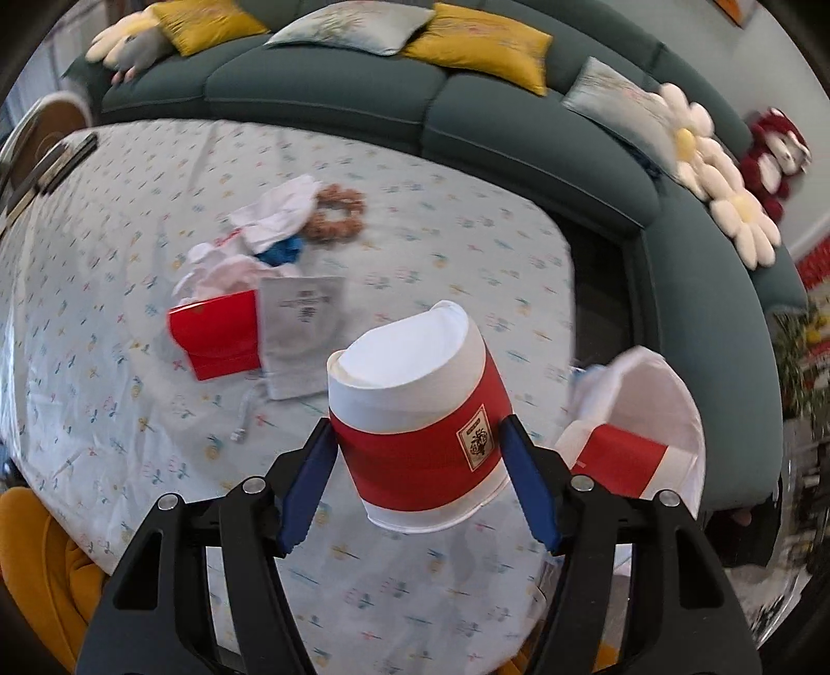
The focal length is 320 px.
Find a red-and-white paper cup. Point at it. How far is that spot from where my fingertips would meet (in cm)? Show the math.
Where the fingertips would meet: pixel (415, 420), depth ~ 13.1 cm
Red-and-white paper cup: pixel (419, 402), depth ~ 9.5 cm
Forward = object depth - fingertip depth = 9.5 - 13.1 = -3.6 cm
Right of the fingertips ~ 0.1 cm
Down from the fingertips ~ -1.5 cm
Distance = sqrt(forward**2 + right**2 + down**2) = sqrt((-3.6)**2 + 0.1**2 + (-1.5)**2) = 3.9 cm
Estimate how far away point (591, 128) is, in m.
0.68
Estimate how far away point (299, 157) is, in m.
0.35
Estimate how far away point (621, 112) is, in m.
0.64
